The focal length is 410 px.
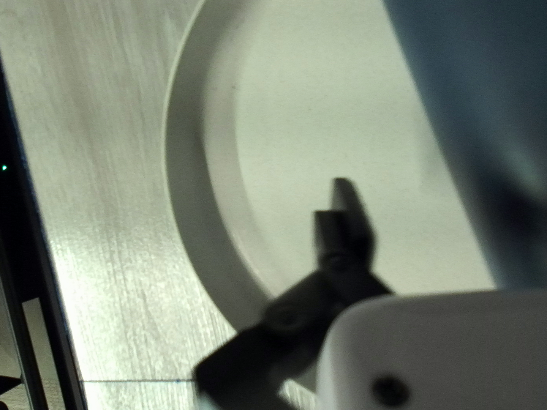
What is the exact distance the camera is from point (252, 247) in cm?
23.3

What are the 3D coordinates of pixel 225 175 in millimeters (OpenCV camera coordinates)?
(-27, -17, 233)

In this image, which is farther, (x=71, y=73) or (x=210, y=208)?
(x=71, y=73)

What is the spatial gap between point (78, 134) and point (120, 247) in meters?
0.079

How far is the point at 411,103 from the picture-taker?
0.195 m

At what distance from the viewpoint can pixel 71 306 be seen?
0.293 m

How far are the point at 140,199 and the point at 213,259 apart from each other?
6.7 cm

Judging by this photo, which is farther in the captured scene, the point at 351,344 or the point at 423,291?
the point at 423,291

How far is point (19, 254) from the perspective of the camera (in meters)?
0.298

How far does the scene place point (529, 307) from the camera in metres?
0.081

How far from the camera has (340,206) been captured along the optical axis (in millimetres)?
136

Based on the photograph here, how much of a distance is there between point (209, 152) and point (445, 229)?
0.132 metres

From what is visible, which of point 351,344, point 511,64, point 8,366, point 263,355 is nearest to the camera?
point 351,344

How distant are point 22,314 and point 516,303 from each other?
32.6 centimetres

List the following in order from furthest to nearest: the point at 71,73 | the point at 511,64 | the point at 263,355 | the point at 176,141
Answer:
1. the point at 71,73
2. the point at 176,141
3. the point at 511,64
4. the point at 263,355

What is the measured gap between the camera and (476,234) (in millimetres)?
193

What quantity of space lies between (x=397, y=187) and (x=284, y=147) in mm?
62

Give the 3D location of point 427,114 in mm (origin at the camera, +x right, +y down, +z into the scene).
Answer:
(73, -43, 193)

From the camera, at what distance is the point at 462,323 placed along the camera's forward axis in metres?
0.078

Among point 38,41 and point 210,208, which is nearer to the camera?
point 210,208

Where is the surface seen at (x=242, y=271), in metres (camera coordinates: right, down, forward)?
(-0.017, 0.038, 0.233)

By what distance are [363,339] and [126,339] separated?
0.242m

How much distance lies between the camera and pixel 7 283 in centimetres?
29.8
